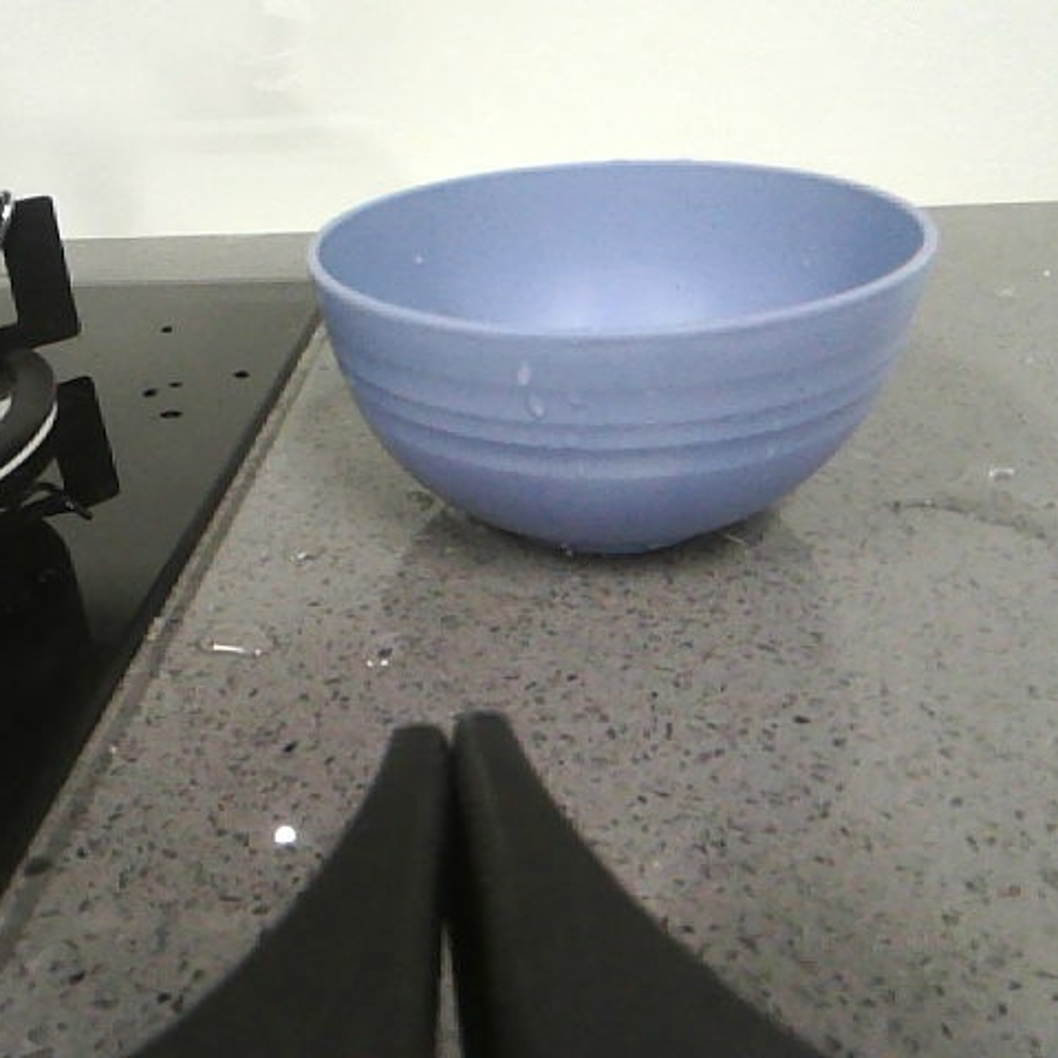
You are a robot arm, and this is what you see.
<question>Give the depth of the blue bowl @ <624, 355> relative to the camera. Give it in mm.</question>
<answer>202 millimeters</answer>
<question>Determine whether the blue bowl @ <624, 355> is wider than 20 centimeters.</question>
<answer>No</answer>
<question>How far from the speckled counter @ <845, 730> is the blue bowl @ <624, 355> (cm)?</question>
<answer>8.5 centimeters</answer>
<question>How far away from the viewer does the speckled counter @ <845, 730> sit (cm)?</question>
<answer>21.2 centimeters</answer>
